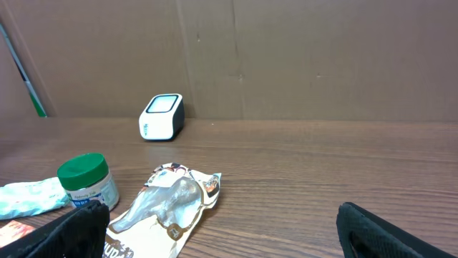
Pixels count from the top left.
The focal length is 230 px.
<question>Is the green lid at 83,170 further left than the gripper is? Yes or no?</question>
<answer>yes</answer>
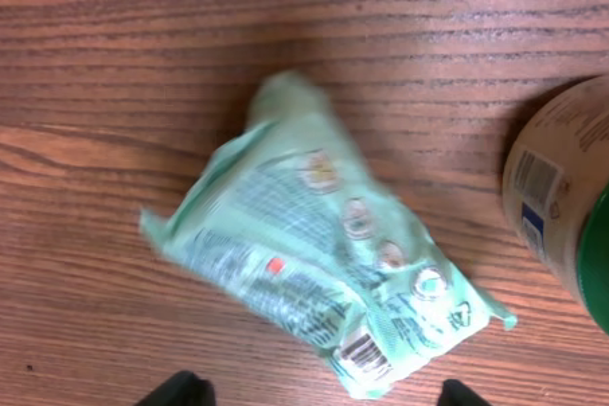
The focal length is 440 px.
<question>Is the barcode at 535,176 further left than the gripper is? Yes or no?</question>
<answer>no</answer>
